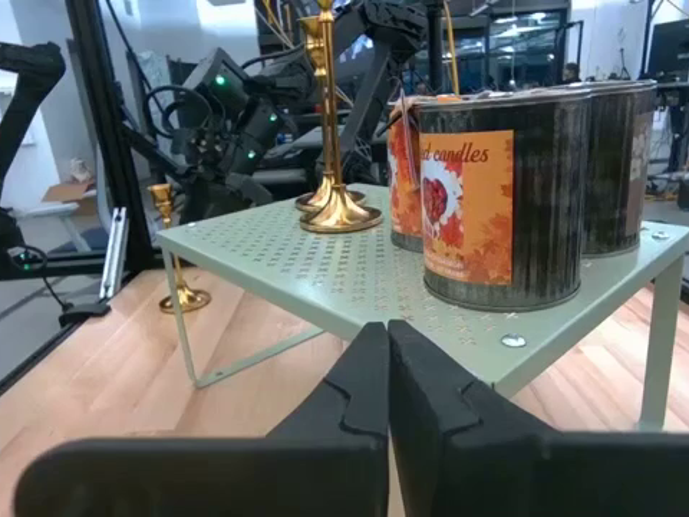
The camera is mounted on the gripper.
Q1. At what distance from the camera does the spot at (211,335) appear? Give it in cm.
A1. Approximately 53.9 centimeters.

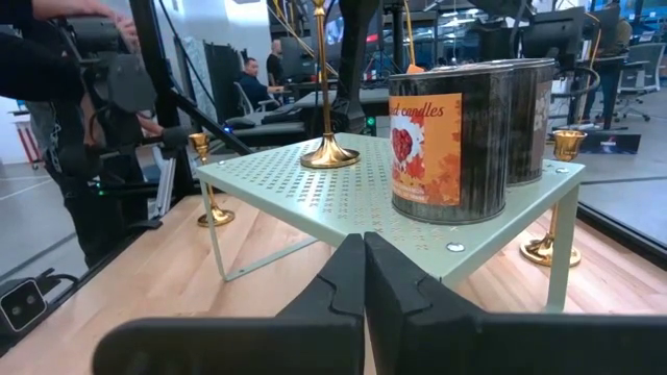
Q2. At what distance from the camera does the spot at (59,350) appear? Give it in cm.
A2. Approximately 34.1 centimeters.

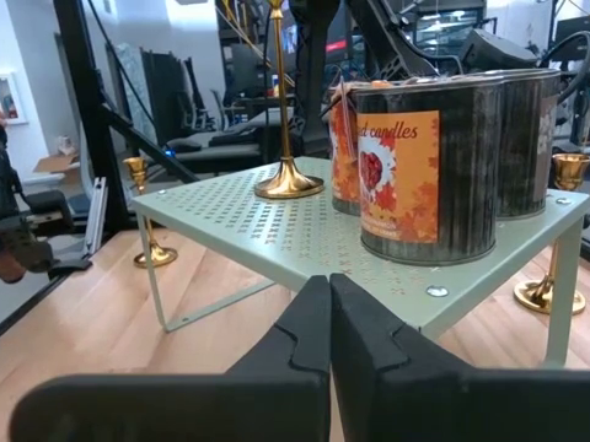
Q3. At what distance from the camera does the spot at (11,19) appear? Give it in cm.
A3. Approximately 313.5 centimeters.

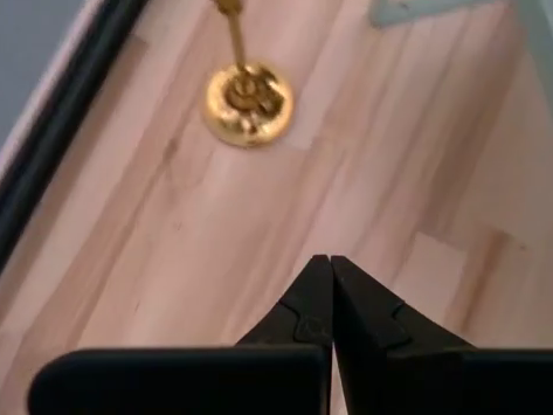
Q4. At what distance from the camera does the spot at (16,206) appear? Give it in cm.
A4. Approximately 25.9 centimeters.

